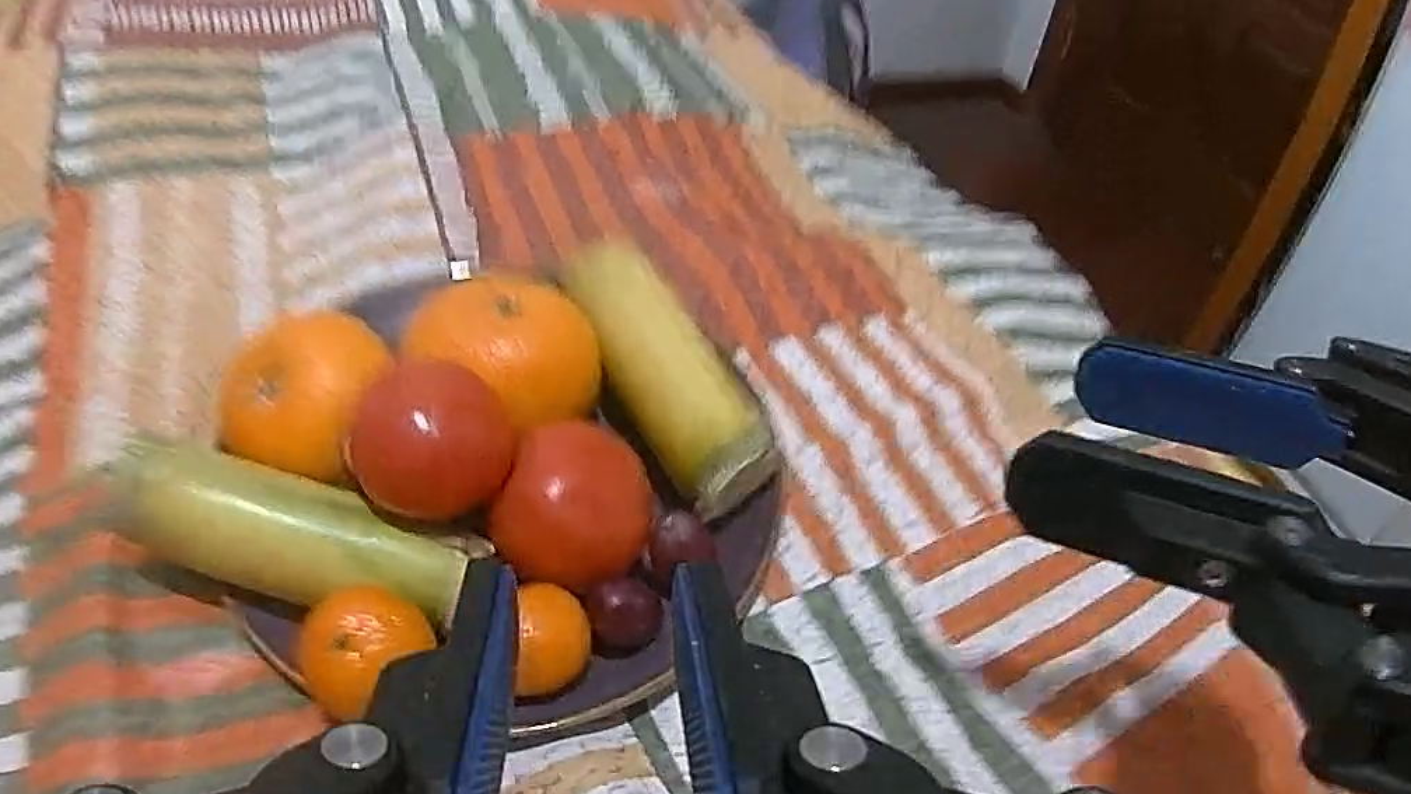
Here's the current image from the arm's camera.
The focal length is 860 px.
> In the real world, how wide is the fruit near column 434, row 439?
46 mm
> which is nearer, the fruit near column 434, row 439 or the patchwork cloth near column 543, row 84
The fruit
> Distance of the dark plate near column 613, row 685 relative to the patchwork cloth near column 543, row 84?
348 mm
